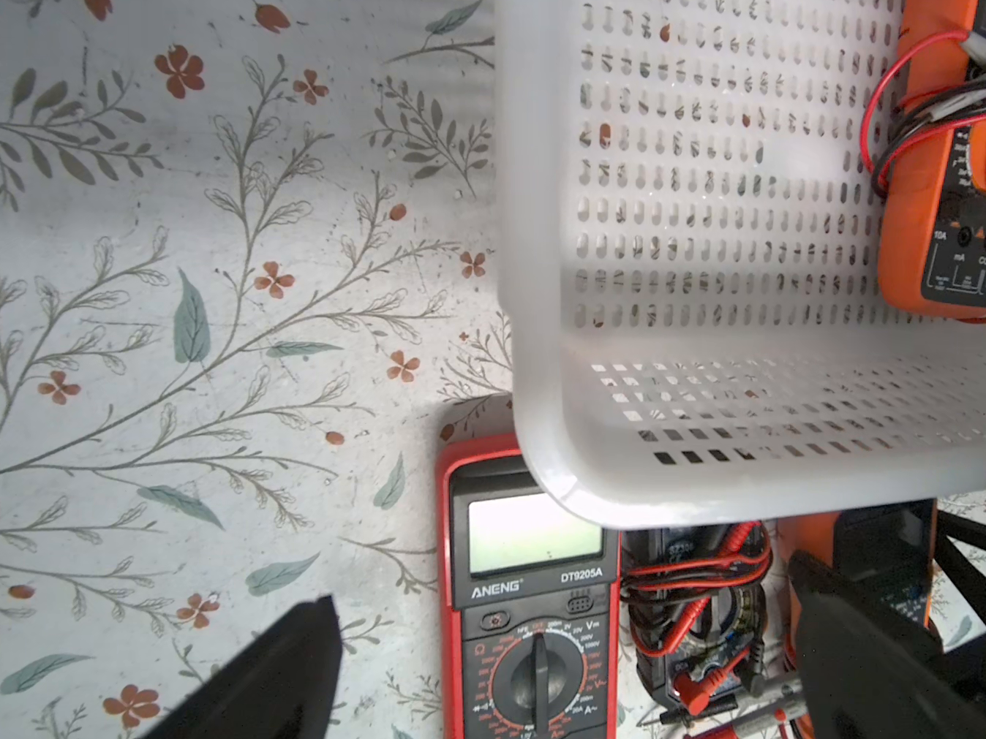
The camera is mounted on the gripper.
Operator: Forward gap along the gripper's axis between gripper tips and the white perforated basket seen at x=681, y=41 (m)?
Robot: Approximately 0.220 m.
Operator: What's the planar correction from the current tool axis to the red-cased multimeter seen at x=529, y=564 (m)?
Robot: You'd move 0.014 m left and 0.097 m down.
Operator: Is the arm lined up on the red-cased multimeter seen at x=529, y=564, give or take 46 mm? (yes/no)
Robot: no
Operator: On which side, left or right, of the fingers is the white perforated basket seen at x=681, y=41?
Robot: Right.
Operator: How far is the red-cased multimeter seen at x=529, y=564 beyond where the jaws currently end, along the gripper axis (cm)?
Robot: That'd be 9.6 cm.
